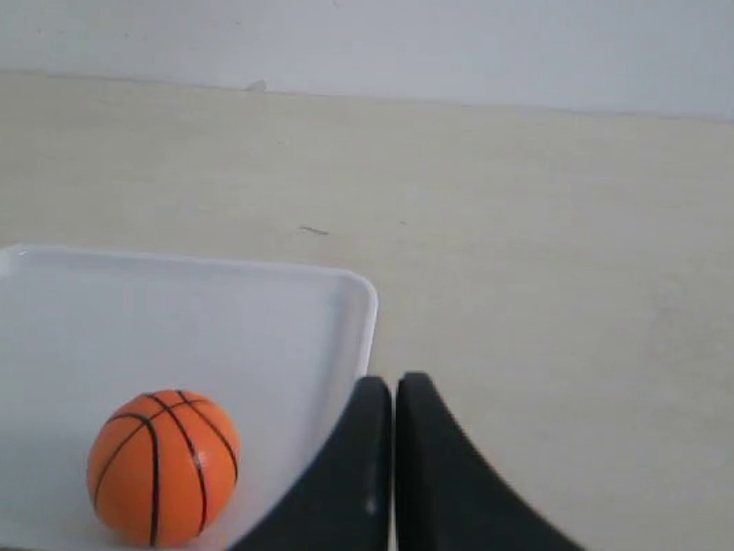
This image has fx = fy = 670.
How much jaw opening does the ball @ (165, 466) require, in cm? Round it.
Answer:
6 cm.
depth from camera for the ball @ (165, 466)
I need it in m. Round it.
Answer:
0.26 m.
